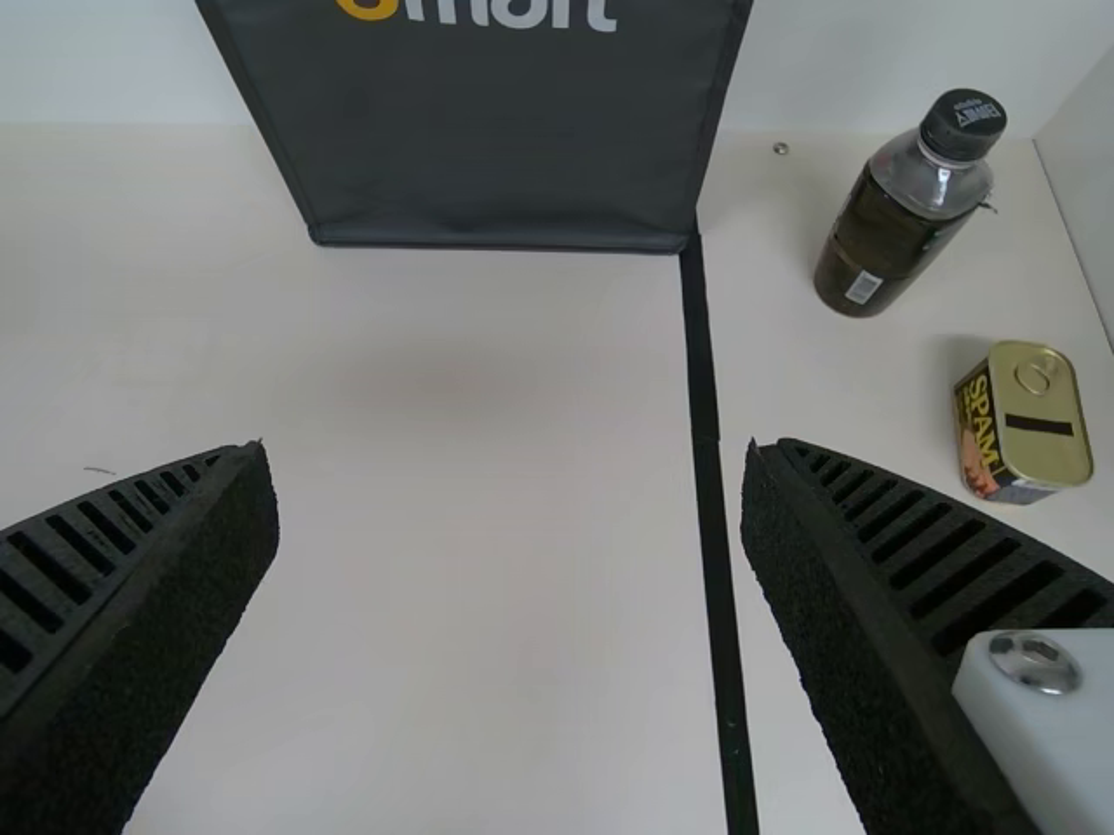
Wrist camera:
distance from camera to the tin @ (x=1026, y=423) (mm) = 431
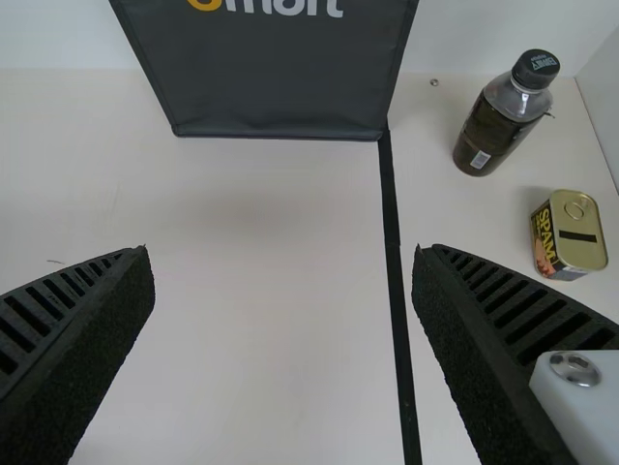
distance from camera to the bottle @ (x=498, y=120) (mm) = 427
